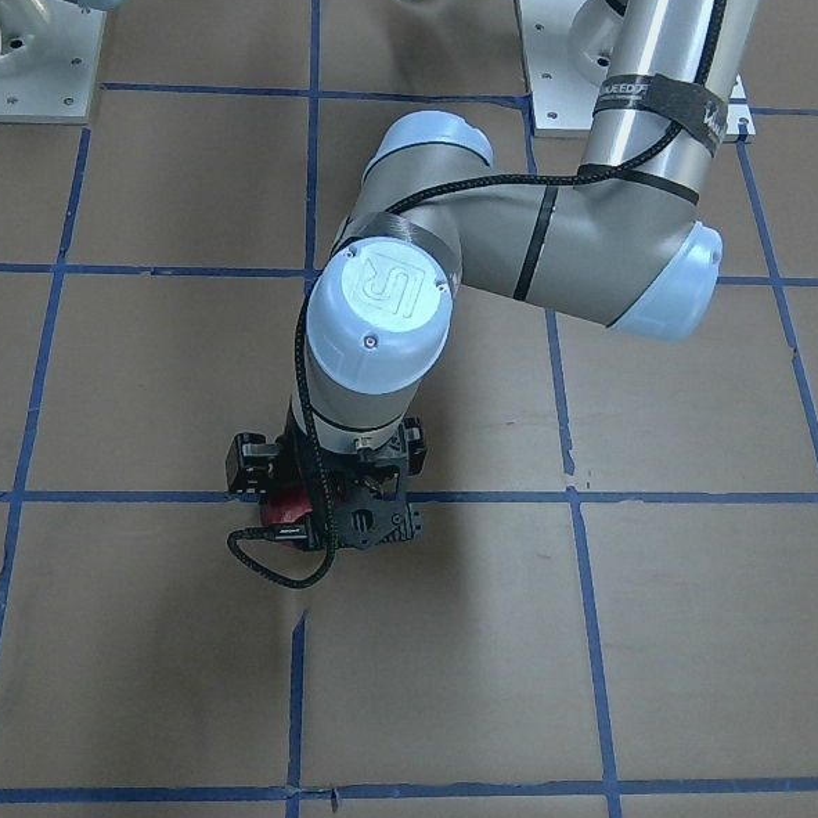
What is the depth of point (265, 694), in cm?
76.9
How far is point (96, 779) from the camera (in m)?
0.733
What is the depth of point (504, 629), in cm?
80.3
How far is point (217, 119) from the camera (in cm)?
106.1
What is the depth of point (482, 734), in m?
0.765
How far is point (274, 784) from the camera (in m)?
0.737
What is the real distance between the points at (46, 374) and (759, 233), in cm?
74.2
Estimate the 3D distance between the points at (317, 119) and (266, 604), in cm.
54.2
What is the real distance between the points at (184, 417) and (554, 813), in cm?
45.5
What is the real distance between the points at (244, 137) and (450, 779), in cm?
67.1
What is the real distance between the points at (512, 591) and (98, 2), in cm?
66.9
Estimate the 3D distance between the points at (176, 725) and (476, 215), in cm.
46.7
